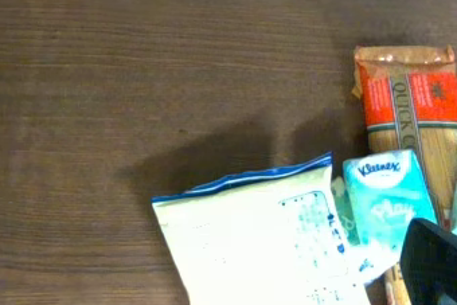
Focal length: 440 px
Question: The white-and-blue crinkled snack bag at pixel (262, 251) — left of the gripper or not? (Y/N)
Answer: N

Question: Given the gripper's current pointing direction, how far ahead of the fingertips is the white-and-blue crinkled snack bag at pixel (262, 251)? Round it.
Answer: Roughly 6 inches ahead of the tips.

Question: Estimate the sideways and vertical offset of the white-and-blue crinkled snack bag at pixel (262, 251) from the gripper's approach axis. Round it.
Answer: It's 2 inches to the right and 7 inches down in the gripper's frame.

